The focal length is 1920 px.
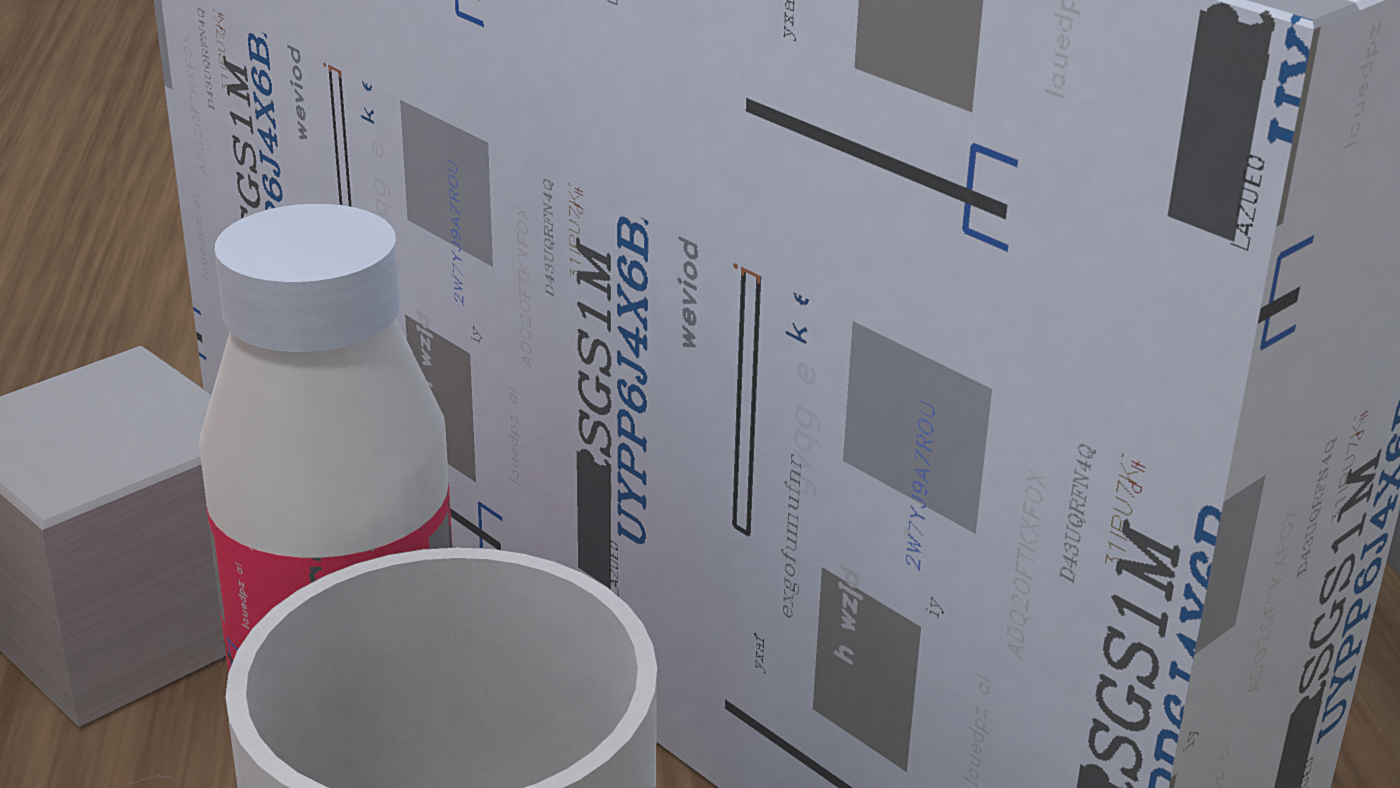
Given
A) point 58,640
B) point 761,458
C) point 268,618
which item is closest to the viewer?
point 268,618

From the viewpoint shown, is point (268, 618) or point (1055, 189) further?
point (268, 618)

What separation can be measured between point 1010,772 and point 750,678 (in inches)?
2.50

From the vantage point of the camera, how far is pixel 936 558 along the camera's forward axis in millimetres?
315

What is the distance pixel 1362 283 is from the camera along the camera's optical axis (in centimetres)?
27.1

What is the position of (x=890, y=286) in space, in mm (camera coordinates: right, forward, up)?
(30, 302, 17)

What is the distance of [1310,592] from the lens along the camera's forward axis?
303 mm

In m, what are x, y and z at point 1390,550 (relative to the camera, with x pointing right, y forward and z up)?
(0.166, 0.461, -0.038)

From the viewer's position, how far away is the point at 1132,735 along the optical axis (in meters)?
0.296

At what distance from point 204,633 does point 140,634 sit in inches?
0.63

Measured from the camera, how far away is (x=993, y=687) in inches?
12.43

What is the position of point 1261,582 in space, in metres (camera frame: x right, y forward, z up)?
(0.084, 0.288, -0.028)

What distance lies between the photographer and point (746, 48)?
308 mm

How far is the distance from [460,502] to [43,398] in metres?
0.093

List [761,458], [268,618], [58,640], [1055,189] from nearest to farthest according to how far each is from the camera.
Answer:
[1055,189], [268,618], [761,458], [58,640]

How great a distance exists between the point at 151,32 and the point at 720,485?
49.1cm

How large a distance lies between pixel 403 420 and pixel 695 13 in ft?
0.279

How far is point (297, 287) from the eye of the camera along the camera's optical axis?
0.311 metres

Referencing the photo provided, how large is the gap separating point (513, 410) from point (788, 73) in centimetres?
12.1

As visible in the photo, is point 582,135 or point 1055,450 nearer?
point 1055,450

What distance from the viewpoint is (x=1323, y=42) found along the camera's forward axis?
23.5 centimetres

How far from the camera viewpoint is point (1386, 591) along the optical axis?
453 millimetres
